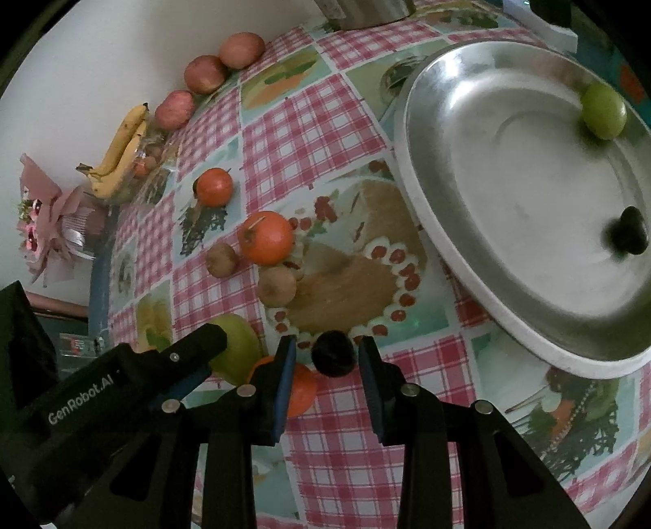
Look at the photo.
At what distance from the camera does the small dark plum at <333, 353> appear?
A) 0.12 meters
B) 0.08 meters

A)

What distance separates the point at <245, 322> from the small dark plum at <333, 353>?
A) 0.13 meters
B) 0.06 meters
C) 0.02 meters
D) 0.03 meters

B)

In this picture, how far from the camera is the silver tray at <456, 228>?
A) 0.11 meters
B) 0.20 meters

A)

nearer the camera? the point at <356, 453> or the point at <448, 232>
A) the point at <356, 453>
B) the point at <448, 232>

B)

